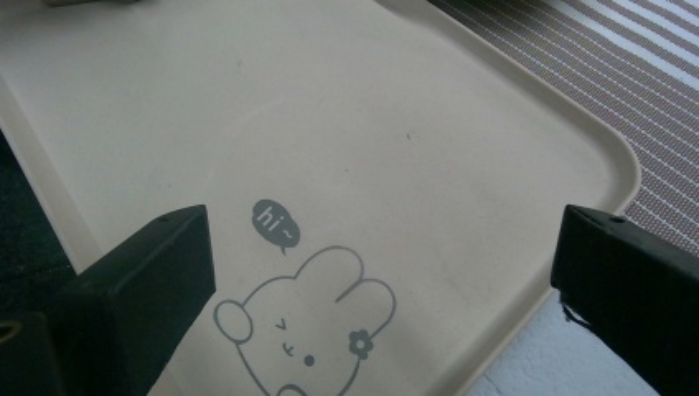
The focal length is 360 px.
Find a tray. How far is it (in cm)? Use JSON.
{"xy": [371, 99], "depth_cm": 22.7}
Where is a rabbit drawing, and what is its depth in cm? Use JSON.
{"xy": [300, 330], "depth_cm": 16.2}
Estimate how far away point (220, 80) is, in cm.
23.2
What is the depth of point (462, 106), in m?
0.226
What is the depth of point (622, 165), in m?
0.200
